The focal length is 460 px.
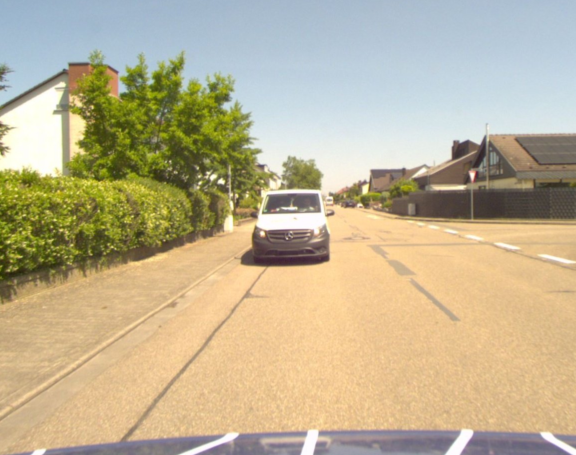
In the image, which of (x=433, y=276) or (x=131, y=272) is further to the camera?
(x=131, y=272)

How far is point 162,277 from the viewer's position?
1029 cm

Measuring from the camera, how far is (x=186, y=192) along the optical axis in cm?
1674

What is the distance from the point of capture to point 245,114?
114 feet

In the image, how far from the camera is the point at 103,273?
32.6 feet

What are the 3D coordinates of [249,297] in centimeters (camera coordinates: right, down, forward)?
(-63, 121, 808)

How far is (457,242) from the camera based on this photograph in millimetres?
16558

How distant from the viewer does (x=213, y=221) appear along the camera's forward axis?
60.5 ft

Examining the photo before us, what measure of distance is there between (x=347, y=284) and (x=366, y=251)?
223 inches

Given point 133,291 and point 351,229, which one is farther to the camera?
point 351,229

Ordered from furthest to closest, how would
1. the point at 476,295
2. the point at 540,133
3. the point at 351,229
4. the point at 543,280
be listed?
1. the point at 540,133
2. the point at 351,229
3. the point at 543,280
4. the point at 476,295

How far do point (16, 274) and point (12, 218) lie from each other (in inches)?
35.5

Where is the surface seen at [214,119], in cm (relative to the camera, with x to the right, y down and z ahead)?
(-284, -427, 1798)

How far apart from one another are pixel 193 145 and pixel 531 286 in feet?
35.7

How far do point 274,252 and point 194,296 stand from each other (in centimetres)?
264

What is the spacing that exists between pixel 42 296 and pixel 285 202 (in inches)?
261

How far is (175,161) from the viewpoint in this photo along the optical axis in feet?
50.1

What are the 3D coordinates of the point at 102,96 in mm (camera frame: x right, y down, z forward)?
(-5965, -4258, 14964)

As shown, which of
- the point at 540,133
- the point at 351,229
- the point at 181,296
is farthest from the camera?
the point at 540,133

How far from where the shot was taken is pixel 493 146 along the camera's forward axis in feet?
118

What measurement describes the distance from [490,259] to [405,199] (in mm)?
28729

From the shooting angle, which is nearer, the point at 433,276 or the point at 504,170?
the point at 433,276

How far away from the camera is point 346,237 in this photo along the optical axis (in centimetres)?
1947
